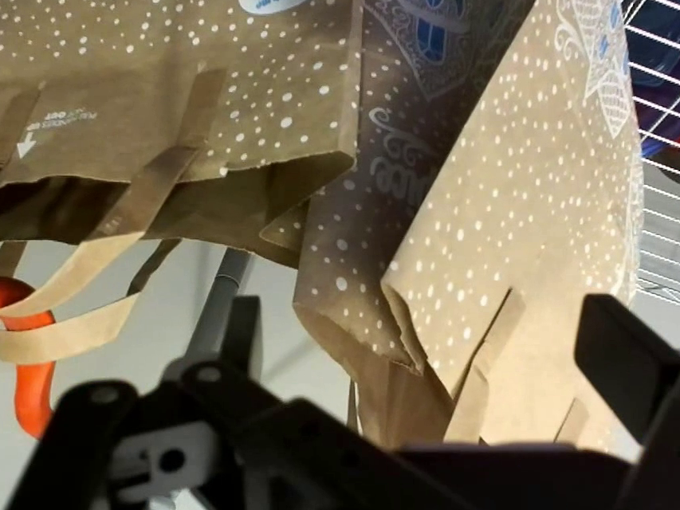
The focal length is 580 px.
Question: I want to know how far point (513, 224) is from point (261, 235).
A) 7.3 in
B) 5.0 in
Answer: B

Question: Taking 7.9 in as the threshold, is point (487, 289) beyond it from the camera?
A) Yes
B) No
Answer: A

Question: If I'm looking through this camera, how far away is point (261, 235)?
A) 12.1 in
B) 6.5 in
C) 22.4 in
D) 3.5 in
Answer: A

Question: How far back from the lens is point (553, 194)?
A) 7.6 in
B) 2.6 in
C) 12.8 in
D) 4.5 in
Answer: C

Question: i need the depth for point (569, 403)
A) 14.4 in
B) 20.2 in
Answer: A

Question: Checking: how far is point (129, 470) from my camera right now?
A) 15.0 in
B) 4.2 in
C) 8.0 in
Answer: B

